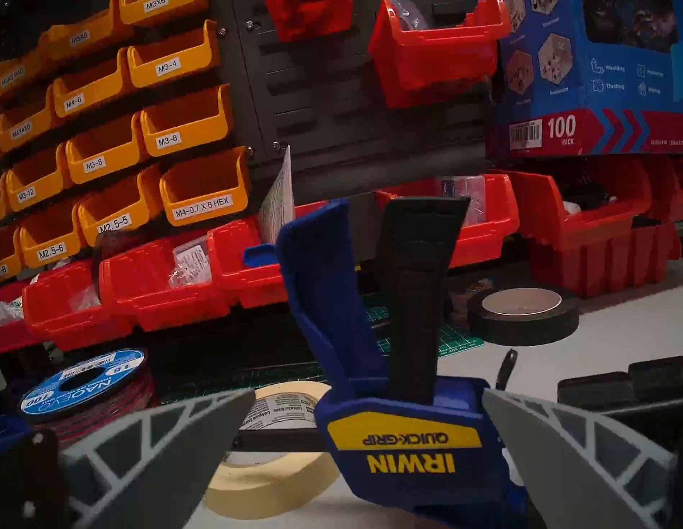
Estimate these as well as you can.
Tell me the distance from the viewpoint to the clamp at (405, 439).
12.0 centimetres.
Between the surface at (71, 61) and the clamp at (405, 439), what's the distance?
53.4 centimetres.
In this picture, how far from the camera is the surface at (432, 496)?
12.6 centimetres.
From the camera, how far is the surface at (203, 295)?
29.1 centimetres.
How far is the surface at (82, 334) from where the picture was taken?
30.4 centimetres.
Out of the surface at (274, 492) and the surface at (427, 173), which is closer in?
The surface at (274, 492).
